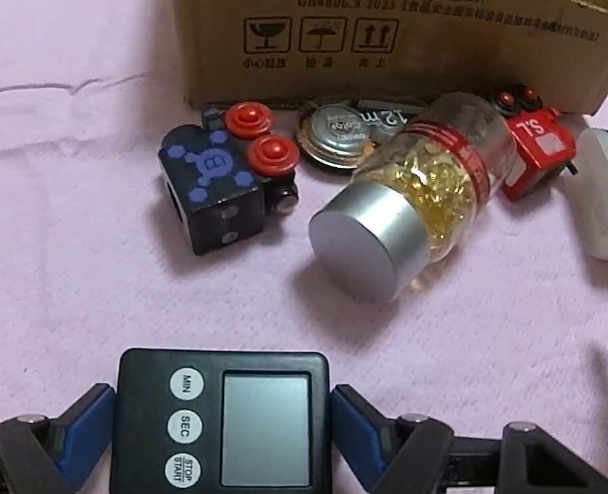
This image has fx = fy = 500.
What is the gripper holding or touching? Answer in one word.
Timer
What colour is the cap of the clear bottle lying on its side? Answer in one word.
Silver
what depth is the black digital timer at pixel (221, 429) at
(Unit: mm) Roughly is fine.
140 mm
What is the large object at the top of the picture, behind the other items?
A cardboard box
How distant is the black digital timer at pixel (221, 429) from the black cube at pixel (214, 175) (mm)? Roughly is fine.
86 mm
